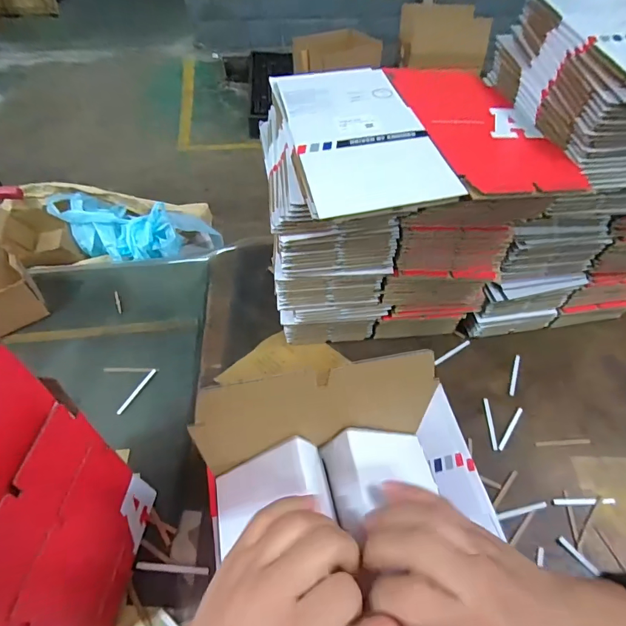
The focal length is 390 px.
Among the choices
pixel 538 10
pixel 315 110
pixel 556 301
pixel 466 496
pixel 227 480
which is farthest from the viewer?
pixel 556 301

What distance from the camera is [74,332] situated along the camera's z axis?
781 mm

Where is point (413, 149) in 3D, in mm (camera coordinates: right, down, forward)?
(125, -198, 486)

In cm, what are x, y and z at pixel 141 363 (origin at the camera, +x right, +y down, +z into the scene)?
(-31.5, 9.6, 72.7)

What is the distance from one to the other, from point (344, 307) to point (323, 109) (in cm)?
29.1

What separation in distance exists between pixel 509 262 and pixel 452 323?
0.526ft

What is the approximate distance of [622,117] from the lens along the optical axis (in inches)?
17.61

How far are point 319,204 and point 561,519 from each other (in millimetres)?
562

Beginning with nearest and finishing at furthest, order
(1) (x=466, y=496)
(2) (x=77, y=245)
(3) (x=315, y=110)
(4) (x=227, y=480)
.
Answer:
(4) (x=227, y=480), (1) (x=466, y=496), (3) (x=315, y=110), (2) (x=77, y=245)

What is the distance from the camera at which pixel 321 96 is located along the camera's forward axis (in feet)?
1.856

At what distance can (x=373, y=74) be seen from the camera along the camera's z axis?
0.618 meters

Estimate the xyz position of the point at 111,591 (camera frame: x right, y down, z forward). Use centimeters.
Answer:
(-24.6, 34.3, 46.2)

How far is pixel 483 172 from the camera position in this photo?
0.487 metres

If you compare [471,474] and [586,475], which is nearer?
[471,474]

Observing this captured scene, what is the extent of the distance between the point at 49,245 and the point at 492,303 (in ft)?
3.872

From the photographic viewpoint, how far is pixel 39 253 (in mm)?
1132

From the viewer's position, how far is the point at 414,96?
1.898 ft

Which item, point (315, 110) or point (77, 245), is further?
point (77, 245)

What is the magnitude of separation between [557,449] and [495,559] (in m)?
0.483

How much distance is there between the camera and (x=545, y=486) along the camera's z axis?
56.0cm

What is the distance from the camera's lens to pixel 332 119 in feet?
1.755

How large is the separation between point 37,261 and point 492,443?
1.220 m

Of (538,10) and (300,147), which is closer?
(300,147)
